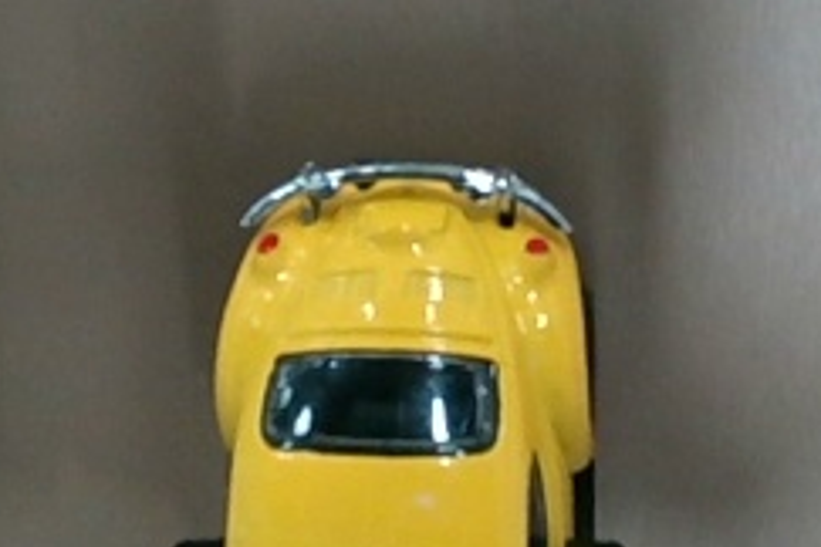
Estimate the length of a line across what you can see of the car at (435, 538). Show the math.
Real size ≈ 3.8 cm
Endpoints: (228, 538), (569, 538)
Size in pixels = 569 − 228 = 341 px
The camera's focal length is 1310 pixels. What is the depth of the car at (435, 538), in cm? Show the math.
Depth = focal length × real size ÷ size in pixels = 1310 × 3.8 ÷ 341 = 14.6 cm
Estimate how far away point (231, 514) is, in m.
0.14
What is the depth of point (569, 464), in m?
0.15
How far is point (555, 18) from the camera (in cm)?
16.6
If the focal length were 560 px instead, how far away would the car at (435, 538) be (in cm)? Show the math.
Depth = focal length × real size ÷ size in pixels = 560 × 3.8 ÷ 341 = 6.2 cm
